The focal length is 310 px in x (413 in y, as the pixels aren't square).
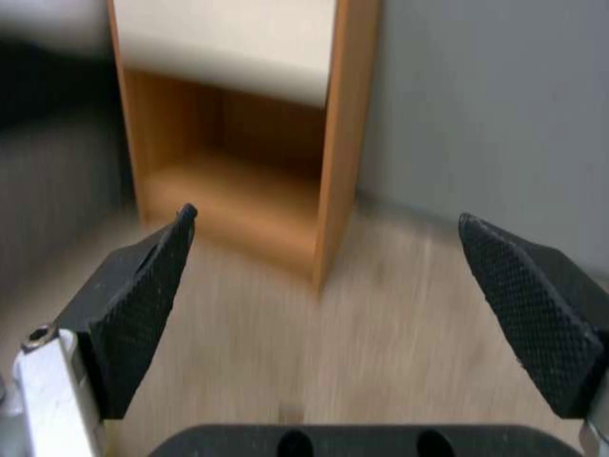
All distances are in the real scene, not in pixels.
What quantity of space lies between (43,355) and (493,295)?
126mm

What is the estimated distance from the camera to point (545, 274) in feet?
0.273

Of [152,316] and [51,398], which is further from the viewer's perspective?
[152,316]

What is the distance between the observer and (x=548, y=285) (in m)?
0.081

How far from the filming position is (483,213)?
61.4cm

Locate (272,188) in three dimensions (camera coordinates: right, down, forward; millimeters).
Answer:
(-58, -58, 595)

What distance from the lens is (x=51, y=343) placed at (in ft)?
0.219

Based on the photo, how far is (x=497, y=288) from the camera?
0.101 metres

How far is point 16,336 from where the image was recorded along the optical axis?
1.258 feet

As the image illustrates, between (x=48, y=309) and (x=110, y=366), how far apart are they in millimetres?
451

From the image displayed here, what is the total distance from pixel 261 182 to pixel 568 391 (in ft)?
1.843

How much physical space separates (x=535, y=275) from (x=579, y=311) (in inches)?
0.48

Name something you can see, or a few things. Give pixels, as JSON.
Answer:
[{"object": "nightstand", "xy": [329, 191]}]

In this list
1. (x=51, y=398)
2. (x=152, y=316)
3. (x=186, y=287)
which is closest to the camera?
(x=51, y=398)

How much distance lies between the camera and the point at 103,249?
51.3 centimetres

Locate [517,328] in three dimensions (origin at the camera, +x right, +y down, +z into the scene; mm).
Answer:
(66, 23, 92)

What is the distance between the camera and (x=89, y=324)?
7.0 cm
